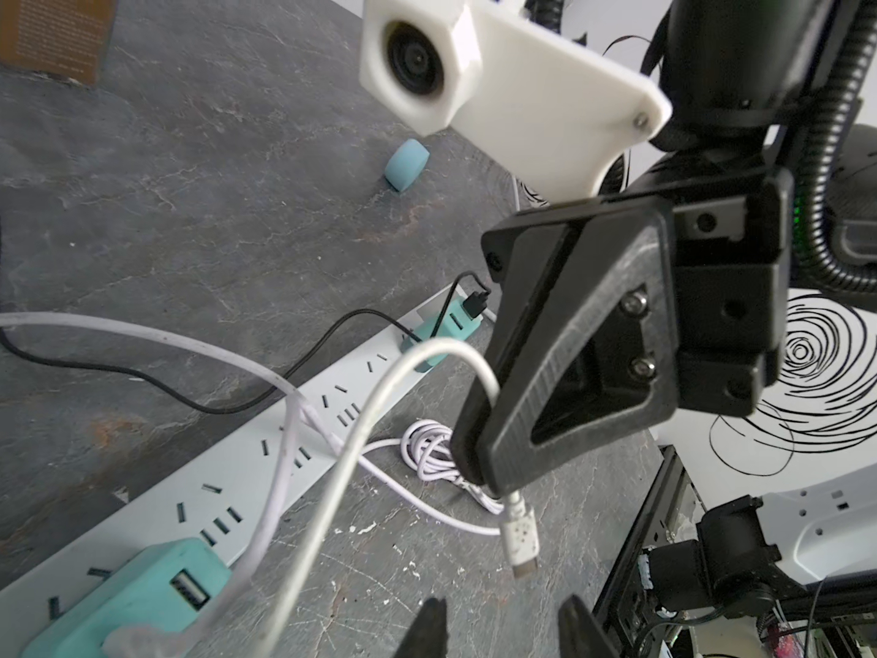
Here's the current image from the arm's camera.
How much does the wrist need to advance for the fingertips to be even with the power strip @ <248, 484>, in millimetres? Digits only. 85
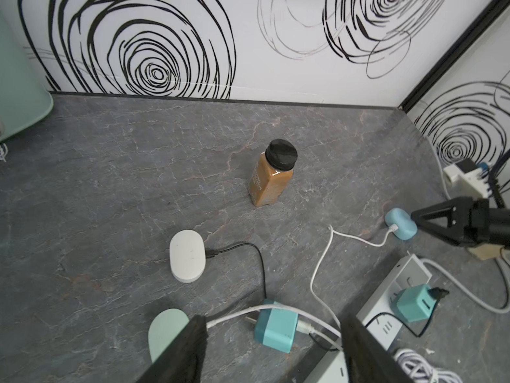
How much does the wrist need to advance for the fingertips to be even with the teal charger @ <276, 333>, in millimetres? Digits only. 95
